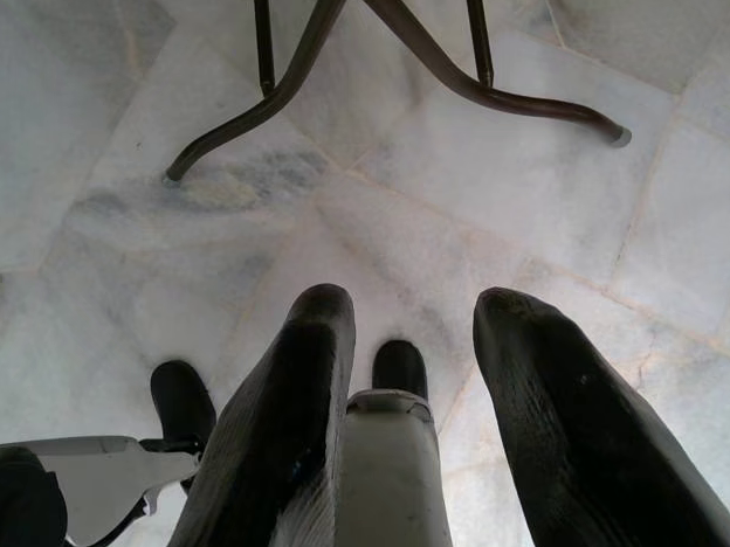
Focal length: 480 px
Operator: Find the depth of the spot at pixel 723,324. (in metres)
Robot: ~0.609 m
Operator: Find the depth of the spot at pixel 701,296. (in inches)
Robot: ~24.2 in
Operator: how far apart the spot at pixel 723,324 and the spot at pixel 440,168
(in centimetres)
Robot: ~42.2 cm
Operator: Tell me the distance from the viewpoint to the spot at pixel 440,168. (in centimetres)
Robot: ~66.5 cm
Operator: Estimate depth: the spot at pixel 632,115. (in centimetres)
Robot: ~65.1 cm
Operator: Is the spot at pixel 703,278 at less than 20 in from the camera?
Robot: no
